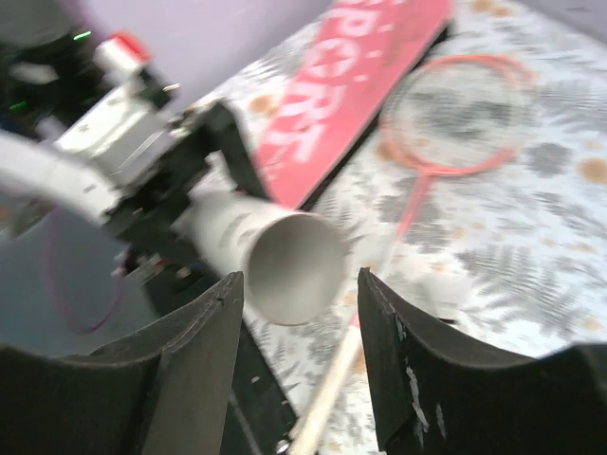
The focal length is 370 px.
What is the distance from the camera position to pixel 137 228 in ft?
0.797

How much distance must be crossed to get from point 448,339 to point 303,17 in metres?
0.887

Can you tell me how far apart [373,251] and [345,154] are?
0.566 feet

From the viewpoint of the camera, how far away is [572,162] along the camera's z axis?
0.518 meters

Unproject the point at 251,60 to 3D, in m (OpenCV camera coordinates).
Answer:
(-0.115, -0.379, 0.819)

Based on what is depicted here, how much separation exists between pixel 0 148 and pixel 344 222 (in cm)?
42.1

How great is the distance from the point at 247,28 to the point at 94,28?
0.616 meters

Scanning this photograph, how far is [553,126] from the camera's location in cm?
54.8

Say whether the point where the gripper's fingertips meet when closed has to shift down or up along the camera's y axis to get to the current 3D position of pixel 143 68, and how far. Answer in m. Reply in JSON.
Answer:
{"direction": "up", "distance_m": 0.103}

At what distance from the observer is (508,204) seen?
0.518 meters

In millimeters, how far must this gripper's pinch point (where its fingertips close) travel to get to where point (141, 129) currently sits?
117

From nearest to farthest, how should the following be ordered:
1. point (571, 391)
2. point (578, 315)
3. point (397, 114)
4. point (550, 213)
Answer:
1. point (571, 391)
2. point (578, 315)
3. point (550, 213)
4. point (397, 114)

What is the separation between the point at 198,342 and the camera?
8.5 cm

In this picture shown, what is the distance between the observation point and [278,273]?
228mm

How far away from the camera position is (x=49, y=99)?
24.2cm

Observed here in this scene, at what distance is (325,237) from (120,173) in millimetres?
116

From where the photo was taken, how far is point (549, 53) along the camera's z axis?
60.1cm

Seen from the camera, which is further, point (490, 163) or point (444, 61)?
point (444, 61)

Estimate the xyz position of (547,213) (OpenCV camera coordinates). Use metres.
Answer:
(0.330, -0.024, 0.499)

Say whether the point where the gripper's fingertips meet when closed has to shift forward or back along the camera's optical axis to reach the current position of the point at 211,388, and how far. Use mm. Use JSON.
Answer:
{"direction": "back", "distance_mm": 53}

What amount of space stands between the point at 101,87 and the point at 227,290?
207mm

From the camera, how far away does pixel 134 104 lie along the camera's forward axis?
0.191 m

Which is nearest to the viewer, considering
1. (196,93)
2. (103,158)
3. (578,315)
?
(103,158)

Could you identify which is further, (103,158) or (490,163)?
(490,163)

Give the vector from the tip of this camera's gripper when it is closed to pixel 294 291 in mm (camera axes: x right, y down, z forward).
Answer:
(-4, 17, 78)

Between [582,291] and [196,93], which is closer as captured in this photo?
[582,291]

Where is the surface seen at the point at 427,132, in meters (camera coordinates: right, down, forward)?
(0.200, -0.161, 0.601)
